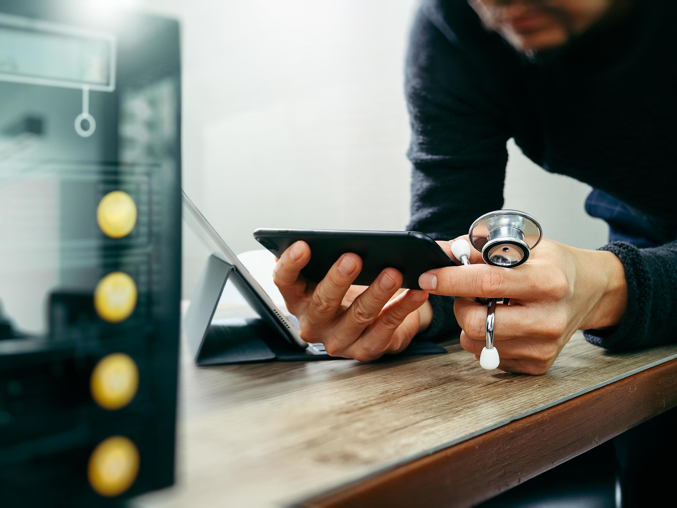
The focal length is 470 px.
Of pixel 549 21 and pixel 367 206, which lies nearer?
pixel 549 21

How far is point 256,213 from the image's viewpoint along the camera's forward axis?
2476mm

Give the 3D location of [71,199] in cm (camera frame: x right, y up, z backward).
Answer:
(-13, 3, -22)

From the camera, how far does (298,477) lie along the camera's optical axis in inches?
8.6

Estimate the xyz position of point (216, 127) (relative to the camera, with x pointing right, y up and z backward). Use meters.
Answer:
(-0.67, 0.69, -2.57)

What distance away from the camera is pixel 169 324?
0.25 m

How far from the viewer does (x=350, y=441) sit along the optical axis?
26 cm

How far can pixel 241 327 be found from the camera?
0.58 m

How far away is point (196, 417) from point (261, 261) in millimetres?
452

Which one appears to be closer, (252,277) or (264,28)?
(252,277)

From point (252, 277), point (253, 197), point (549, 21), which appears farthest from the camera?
point (253, 197)

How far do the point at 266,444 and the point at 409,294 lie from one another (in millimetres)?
230

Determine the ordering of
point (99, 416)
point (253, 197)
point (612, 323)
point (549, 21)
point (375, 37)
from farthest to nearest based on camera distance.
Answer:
point (253, 197), point (375, 37), point (549, 21), point (612, 323), point (99, 416)

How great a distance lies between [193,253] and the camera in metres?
2.50

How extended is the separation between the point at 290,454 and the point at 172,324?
0.30ft

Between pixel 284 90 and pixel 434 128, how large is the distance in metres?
1.69

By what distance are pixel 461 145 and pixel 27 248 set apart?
78cm

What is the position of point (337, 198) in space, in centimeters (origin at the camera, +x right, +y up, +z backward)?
(0, 26, -222)

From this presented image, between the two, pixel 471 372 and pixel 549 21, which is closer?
pixel 471 372

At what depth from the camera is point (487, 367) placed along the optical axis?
0.38m

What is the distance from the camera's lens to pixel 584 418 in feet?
1.20

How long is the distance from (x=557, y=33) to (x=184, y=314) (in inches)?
28.2

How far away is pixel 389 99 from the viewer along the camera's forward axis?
2.05 meters
